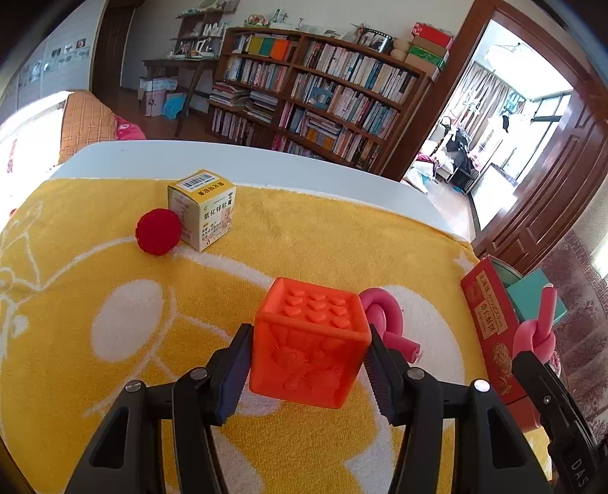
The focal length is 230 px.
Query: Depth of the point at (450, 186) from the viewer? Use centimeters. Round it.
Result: About 358 cm.
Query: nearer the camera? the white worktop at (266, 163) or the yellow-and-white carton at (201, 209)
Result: the yellow-and-white carton
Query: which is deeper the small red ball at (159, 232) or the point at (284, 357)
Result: The small red ball at (159, 232).
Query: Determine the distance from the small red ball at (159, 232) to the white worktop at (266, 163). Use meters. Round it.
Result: The distance is about 0.24 m.
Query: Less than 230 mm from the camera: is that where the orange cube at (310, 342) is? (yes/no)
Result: yes
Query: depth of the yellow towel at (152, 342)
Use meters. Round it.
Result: 0.13 m from the camera.
